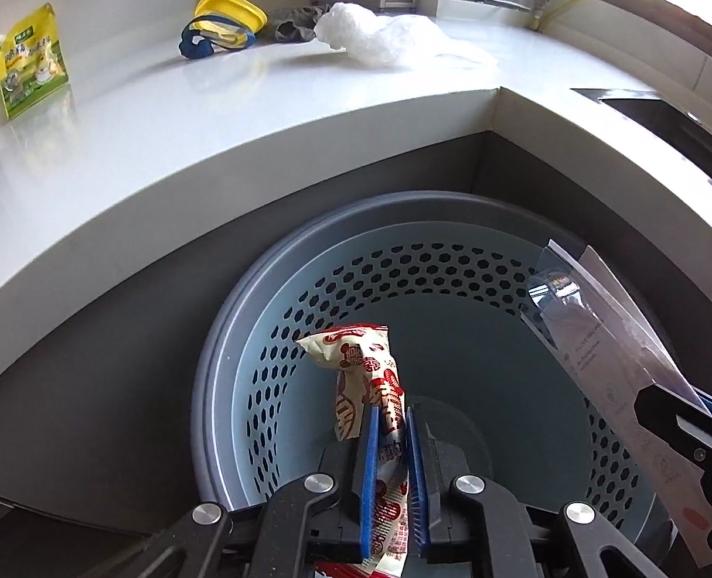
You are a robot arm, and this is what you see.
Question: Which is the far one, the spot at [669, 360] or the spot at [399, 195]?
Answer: The spot at [399, 195]

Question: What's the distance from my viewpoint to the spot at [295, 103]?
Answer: 0.165 m

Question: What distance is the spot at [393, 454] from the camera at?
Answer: 0.109 m

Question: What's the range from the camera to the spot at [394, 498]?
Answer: 0.102 m

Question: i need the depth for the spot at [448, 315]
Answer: 0.294 m

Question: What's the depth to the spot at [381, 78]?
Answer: 0.195 m

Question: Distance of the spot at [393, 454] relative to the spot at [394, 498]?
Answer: 0.015 m

